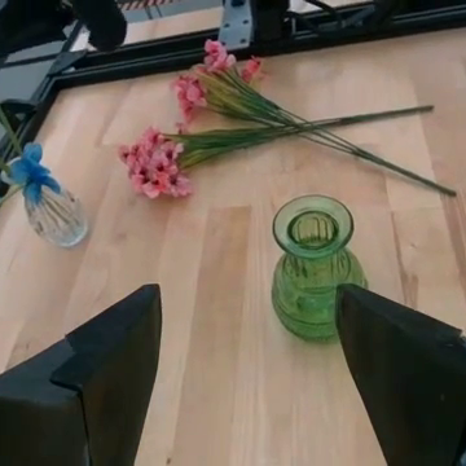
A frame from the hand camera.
[request] Tell me the sideways offset of the green vase at (313, 264) relative to the end effector.
[reply] Right by 2.3 in.
[request] How much more must the gripper move forward for its fingers to be level with the green vase at (313, 264)?
[reply] Approximately 6.4 in.
